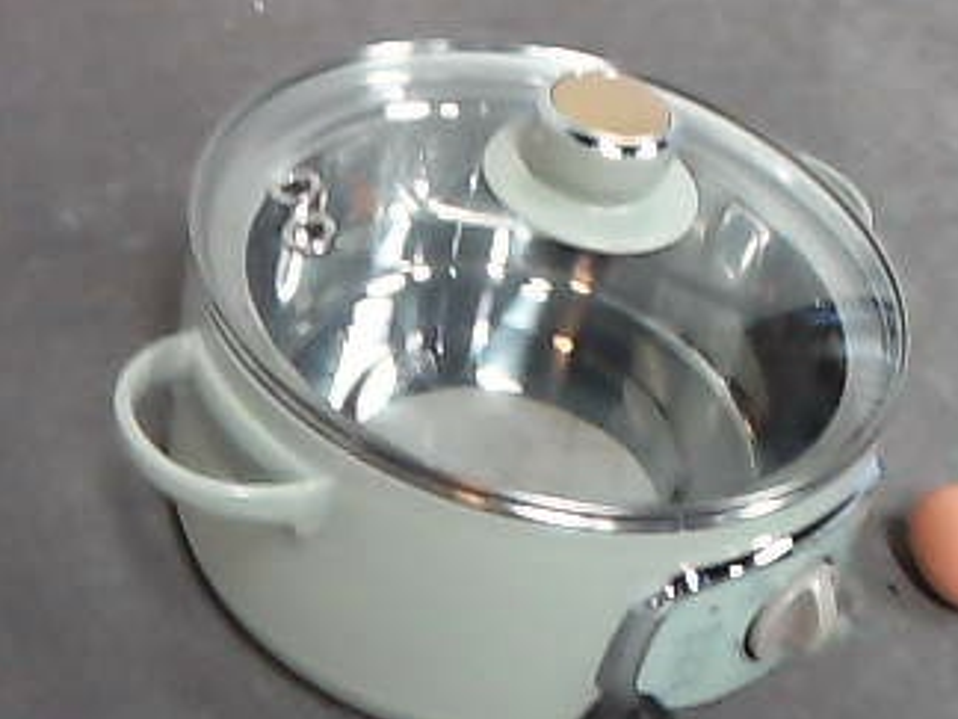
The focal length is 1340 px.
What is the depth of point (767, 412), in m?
0.526
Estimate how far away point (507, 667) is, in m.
0.401
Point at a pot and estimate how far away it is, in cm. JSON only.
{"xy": [456, 557], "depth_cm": 37.0}
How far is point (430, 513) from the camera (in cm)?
36.2
